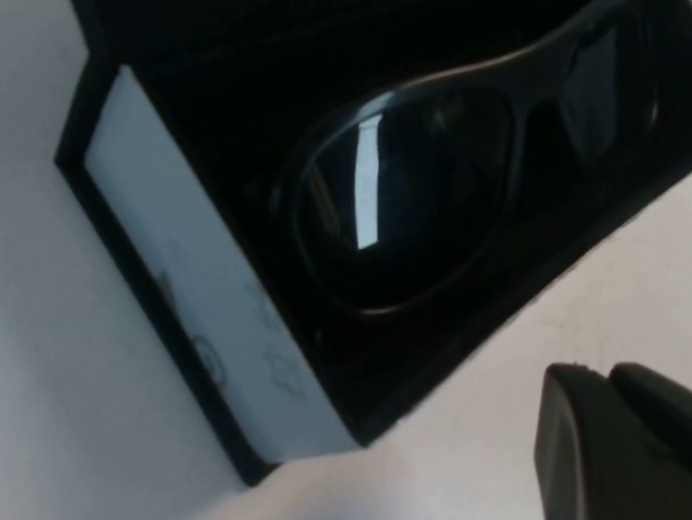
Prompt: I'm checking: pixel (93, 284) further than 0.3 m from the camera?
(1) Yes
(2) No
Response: 2

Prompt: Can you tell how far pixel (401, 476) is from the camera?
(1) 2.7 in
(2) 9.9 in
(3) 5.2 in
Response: 3

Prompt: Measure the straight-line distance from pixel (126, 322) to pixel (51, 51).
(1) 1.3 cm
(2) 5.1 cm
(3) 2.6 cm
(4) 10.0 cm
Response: 2

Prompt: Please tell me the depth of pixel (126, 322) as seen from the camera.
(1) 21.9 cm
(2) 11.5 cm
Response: 2

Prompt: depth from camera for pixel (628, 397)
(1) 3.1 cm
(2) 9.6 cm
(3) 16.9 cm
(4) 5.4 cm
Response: 2

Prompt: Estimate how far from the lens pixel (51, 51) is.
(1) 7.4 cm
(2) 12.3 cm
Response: 2

